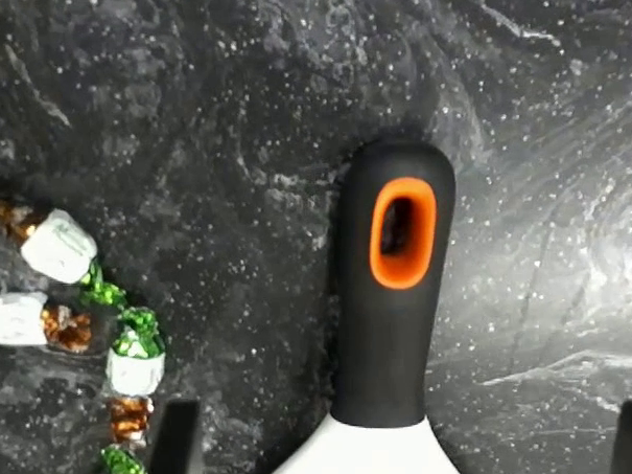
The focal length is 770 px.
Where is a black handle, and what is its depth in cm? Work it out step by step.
Position in the image: (396, 198)
Endpoints: (375, 427), (402, 141)
Apparent size = sqrt((402 - 375)^2 + (427 - 141)^2) = 287 px
Real size: about 10.1 cm
Depth = focal length * real size / apparent size = 770 * 10.1 / 287 = 27.1 cm
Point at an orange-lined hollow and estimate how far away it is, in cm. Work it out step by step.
Position in the image: (401, 266)
Endpoints: (398, 289), (408, 177)
Apparent size = sqrt((408 - 398)^2 + (289 - 177)^2) = 112 px
Real size: about 3.7 cm
Depth = focal length * real size / apparent size = 770 * 3.7 / 112 = 25.4 cm
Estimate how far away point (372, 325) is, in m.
0.27
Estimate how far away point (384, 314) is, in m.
0.26
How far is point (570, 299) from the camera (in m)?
0.29
